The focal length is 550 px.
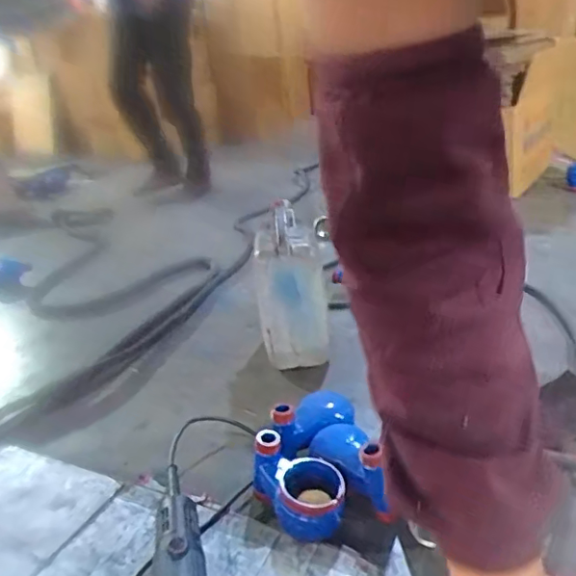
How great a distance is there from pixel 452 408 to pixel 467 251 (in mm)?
79

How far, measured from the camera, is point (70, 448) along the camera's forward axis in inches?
33.28

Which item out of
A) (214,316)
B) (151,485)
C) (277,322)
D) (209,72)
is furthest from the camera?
(209,72)

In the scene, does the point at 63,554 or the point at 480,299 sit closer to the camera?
the point at 480,299

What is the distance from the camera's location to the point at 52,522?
0.722 m

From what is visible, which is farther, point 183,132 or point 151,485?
point 183,132

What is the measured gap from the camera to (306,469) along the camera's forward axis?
2.194 ft

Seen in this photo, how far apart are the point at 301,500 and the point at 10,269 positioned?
3.739 ft

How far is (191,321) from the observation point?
1.149 m

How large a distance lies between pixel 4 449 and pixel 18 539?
199 mm

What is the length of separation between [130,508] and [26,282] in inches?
37.87

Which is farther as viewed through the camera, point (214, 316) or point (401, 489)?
point (214, 316)

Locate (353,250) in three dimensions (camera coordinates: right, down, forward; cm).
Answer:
(3.1, -1.8, 26.4)

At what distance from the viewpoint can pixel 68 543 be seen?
69.7 cm

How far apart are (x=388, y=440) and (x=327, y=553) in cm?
37.5

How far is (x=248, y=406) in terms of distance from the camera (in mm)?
909

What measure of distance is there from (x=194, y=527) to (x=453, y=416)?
1.448 ft

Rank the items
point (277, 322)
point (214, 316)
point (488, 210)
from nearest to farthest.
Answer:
1. point (488, 210)
2. point (277, 322)
3. point (214, 316)

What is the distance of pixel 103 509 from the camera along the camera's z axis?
2.413 feet

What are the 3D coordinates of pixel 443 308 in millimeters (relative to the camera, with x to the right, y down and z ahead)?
(74, 10, 259)

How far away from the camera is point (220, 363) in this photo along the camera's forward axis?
3.471 ft

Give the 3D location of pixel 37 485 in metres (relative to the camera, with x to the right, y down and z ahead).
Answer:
(-0.355, 0.280, 0.774)

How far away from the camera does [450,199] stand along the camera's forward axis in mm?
253
